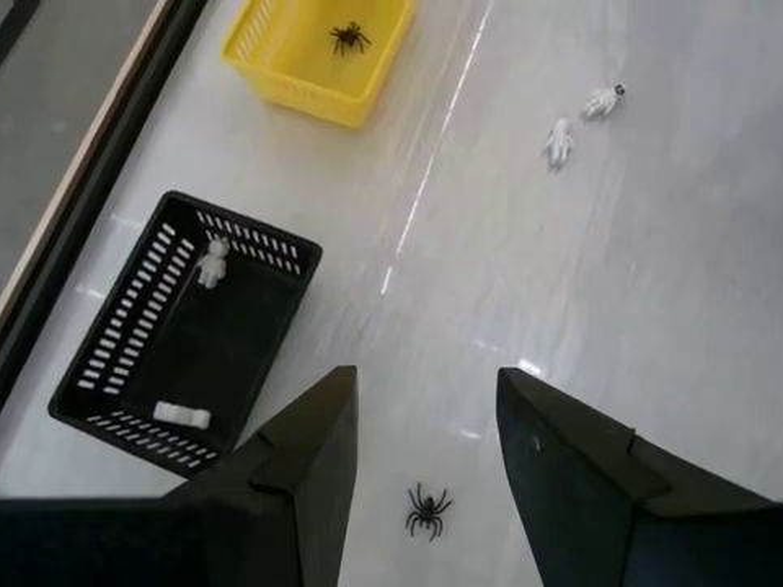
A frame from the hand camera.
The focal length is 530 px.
the black spider near x=426, y=509 depth: 33.8 cm.
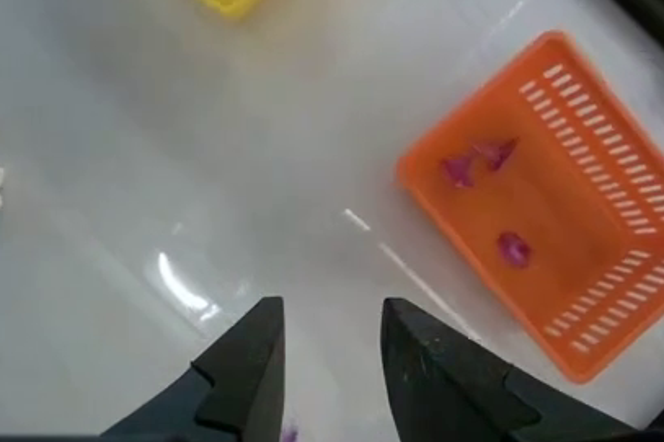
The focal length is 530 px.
the orange basket near x=658, y=281 depth: 28.9 cm.
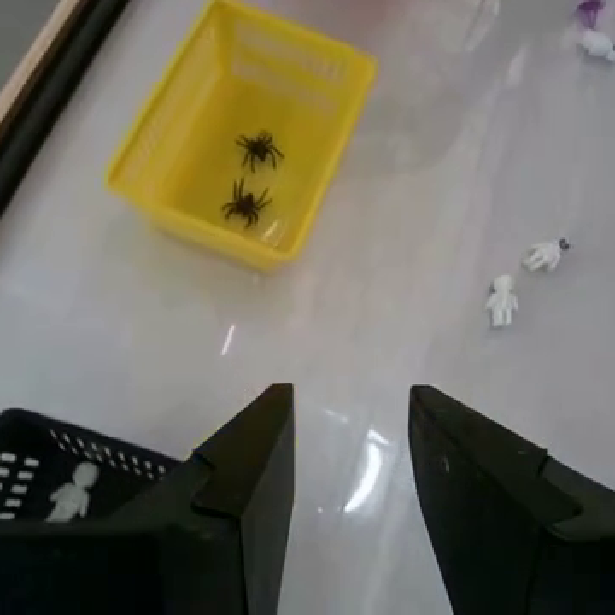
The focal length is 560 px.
the black basket near x=26, y=482 depth: 28.2 cm.
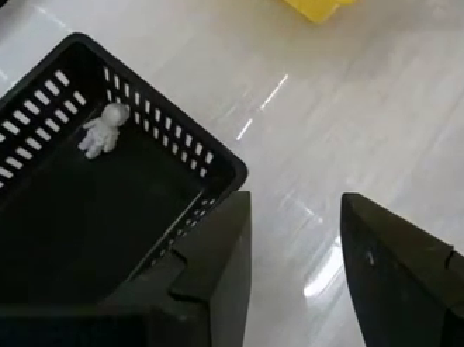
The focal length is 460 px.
the black basket near x=16, y=214 depth: 24.7 cm.
